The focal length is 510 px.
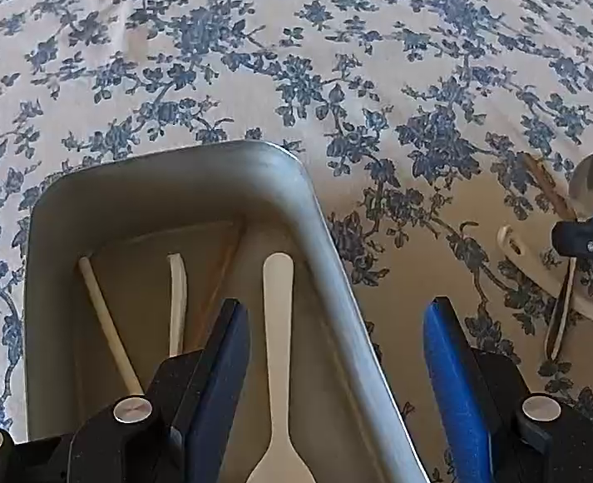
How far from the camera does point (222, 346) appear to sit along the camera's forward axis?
4.16 inches

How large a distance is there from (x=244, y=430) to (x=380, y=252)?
0.114m

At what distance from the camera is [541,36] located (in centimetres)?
40.7

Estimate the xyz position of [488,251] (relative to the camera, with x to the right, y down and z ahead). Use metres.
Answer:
(0.103, 0.007, 0.262)

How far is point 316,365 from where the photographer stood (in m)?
0.223

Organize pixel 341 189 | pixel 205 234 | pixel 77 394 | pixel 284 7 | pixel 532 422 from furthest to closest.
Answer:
1. pixel 284 7
2. pixel 341 189
3. pixel 205 234
4. pixel 77 394
5. pixel 532 422

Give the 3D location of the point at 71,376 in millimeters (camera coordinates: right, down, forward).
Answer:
(-97, 60, 201)

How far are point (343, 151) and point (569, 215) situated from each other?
14.4 cm

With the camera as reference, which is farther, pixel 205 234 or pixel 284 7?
pixel 284 7

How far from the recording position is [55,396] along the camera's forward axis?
0.579 ft

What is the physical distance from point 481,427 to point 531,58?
1.279 feet

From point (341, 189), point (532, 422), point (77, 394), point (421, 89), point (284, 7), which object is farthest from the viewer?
point (284, 7)

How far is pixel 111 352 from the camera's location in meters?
0.221

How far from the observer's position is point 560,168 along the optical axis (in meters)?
0.301

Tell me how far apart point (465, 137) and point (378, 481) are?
221 mm

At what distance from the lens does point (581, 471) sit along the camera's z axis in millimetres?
63

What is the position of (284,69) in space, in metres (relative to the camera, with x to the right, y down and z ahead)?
(-0.009, -0.122, 0.351)

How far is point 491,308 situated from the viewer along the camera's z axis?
0.792 ft

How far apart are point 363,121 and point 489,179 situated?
0.293ft

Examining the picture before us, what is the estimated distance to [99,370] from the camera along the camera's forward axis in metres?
0.215

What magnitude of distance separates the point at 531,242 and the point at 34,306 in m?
0.250

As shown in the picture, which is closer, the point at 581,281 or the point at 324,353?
the point at 324,353

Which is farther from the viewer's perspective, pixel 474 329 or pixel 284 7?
pixel 284 7
